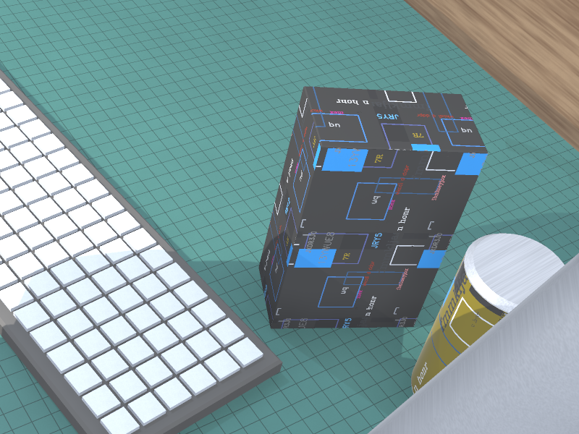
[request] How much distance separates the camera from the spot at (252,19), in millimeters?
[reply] 934 mm.
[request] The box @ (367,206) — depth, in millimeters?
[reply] 601 mm, roughly.
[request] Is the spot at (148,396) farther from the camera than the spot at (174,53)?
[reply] No
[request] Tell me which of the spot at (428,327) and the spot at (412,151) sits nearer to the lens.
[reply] Looks like the spot at (412,151).
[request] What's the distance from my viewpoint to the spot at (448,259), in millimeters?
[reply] Estimated at 752 mm.
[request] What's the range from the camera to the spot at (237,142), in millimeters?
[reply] Depth: 803 mm.
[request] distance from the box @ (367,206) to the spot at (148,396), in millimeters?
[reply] The distance is about 172 mm.
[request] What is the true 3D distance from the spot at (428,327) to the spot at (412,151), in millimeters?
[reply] About 171 mm.
